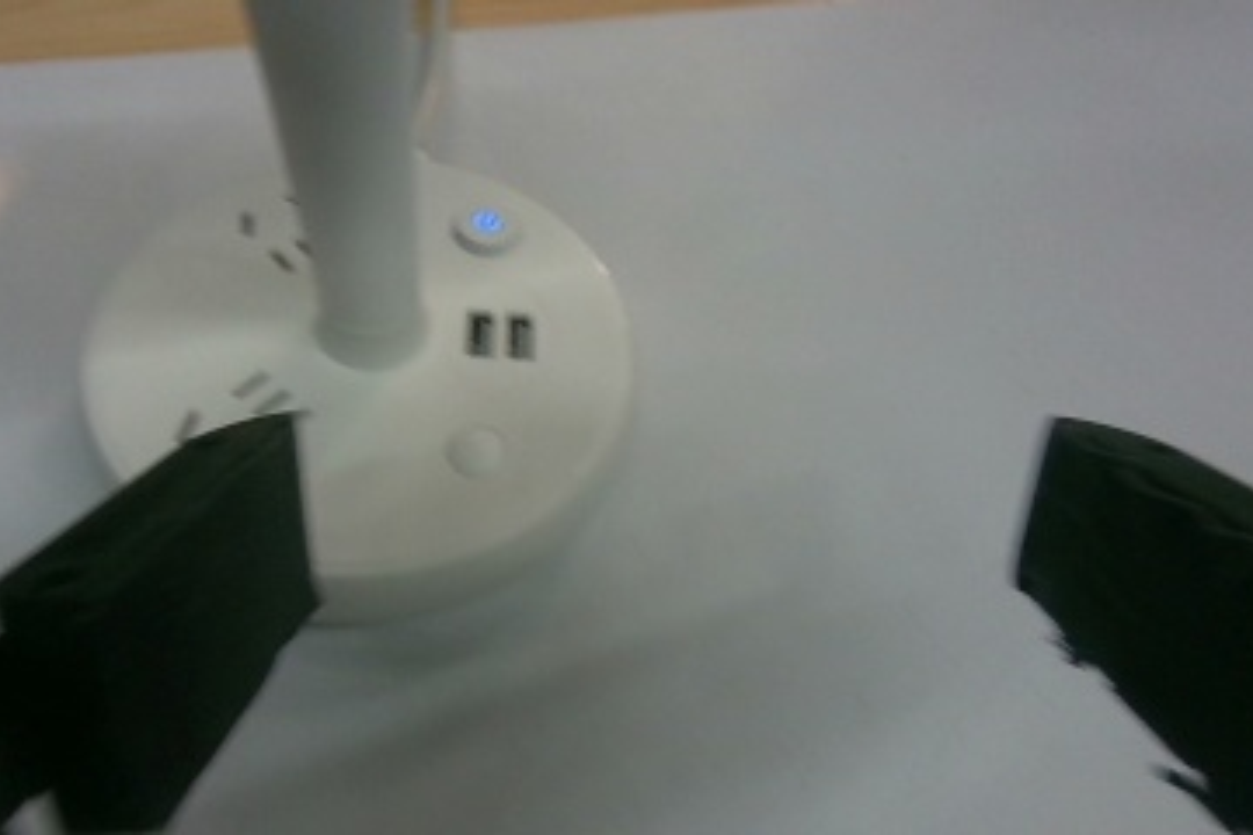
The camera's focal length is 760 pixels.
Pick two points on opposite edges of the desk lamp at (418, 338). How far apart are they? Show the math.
Actual size ≈ 11.5 cm
Edges: (174, 220), (622, 436)
Apparent size = √((622 - 174)² + (436 - 220)²) = 497 px
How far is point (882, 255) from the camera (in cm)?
24.8
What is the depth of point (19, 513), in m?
0.162
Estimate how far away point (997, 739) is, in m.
0.168
